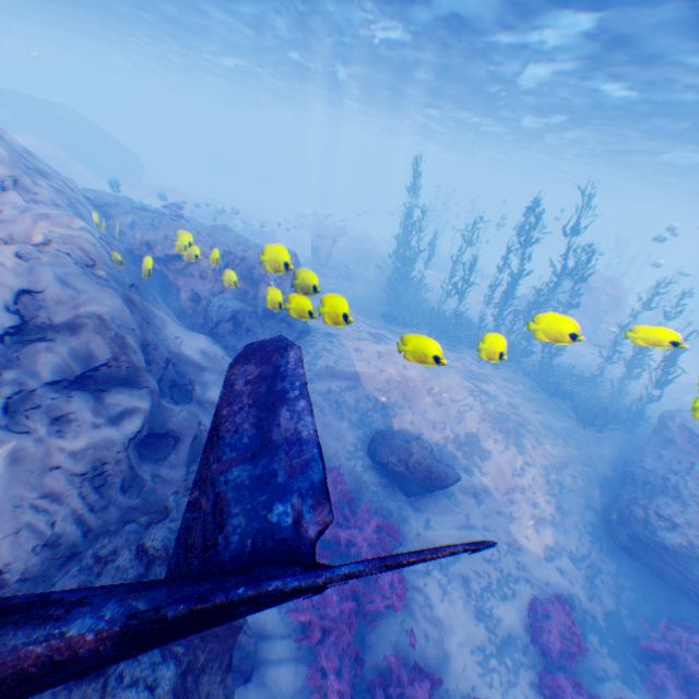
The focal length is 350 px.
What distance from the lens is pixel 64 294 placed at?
583 centimetres

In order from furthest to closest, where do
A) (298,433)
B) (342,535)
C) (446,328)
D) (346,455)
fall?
(446,328) > (346,455) > (342,535) > (298,433)

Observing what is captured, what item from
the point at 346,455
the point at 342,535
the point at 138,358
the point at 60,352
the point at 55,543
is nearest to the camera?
the point at 55,543

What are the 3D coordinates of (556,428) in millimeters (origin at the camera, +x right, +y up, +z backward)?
(7777, -2975, -13133)

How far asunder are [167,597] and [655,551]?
12536 mm

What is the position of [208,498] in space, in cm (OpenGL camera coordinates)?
(-141, -148, -347)

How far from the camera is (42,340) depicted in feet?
18.5

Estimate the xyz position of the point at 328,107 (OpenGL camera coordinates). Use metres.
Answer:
(-2.33, 26.45, -38.22)

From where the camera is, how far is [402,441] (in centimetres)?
982

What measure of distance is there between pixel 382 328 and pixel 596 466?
9.76 meters

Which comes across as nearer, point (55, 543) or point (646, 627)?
point (55, 543)

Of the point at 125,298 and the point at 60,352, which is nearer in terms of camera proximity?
the point at 60,352

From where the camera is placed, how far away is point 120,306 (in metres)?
6.26

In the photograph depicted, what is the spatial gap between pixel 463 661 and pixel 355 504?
3.94 meters

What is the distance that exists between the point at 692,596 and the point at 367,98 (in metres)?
35.5

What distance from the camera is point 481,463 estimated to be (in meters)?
11.2

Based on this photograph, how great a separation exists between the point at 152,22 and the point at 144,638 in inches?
1340

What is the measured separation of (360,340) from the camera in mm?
13641

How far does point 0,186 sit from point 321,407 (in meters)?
9.82

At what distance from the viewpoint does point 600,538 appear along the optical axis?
33.9 feet

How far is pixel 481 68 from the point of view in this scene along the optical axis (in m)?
17.5

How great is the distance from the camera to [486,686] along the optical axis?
7.23 m
